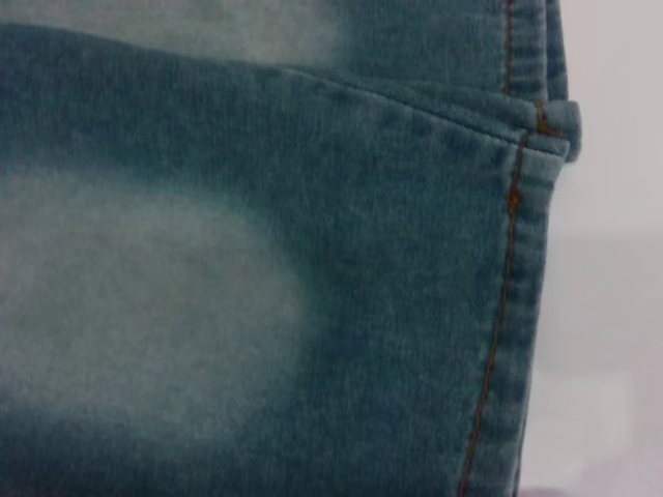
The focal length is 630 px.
the spot at (207, 229) depth value: 241mm
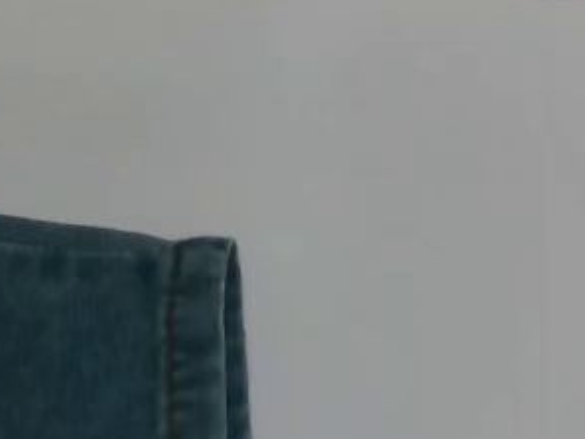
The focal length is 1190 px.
the spot at (495, 359) depth value: 364mm
